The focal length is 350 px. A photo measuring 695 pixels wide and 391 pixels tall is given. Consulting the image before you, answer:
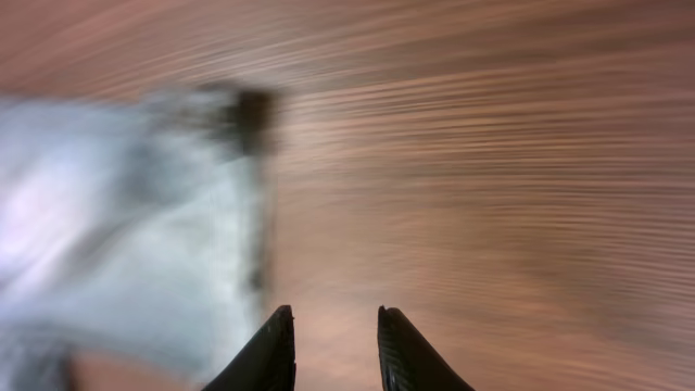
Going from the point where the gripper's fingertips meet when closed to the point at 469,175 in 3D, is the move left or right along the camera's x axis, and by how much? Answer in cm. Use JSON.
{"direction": "right", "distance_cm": 4.8}

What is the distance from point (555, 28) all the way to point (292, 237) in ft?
0.45

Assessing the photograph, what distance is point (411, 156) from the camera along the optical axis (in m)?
0.14

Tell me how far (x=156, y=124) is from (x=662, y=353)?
24.9 centimetres

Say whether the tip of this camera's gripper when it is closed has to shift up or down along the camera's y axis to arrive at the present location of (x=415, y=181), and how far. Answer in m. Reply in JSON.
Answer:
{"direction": "up", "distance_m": 0.040}

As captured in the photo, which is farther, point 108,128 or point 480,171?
point 108,128

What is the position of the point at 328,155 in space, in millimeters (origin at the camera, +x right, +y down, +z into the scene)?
(-7, -17, 157)

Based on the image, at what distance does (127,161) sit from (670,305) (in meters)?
0.27

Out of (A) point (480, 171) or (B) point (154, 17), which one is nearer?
(A) point (480, 171)

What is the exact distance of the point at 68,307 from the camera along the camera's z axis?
304mm

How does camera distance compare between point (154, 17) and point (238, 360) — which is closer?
point (238, 360)

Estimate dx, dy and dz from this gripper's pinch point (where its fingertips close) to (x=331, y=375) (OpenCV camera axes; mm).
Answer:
(-7, 63, 96)

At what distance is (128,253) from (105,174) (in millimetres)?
56

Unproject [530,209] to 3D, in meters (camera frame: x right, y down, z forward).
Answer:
(0.068, 0.005, 0.127)

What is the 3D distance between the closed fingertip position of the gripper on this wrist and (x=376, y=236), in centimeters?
6.6

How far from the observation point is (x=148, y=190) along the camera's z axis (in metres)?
0.22

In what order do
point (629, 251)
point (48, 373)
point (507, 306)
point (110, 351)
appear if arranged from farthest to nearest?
point (48, 373) > point (110, 351) > point (507, 306) > point (629, 251)

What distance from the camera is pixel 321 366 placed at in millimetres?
192

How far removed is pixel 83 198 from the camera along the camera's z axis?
0.823ft

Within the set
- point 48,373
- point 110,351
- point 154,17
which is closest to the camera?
point 154,17

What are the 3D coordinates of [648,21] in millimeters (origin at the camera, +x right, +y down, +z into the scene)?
(88, -50, 101)

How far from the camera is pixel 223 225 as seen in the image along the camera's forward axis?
0.20 m

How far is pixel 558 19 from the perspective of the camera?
0.11 meters

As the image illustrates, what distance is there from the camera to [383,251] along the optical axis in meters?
0.16

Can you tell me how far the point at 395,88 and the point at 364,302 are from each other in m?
0.10

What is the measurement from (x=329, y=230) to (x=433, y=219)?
50mm

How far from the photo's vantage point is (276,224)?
0.18 m
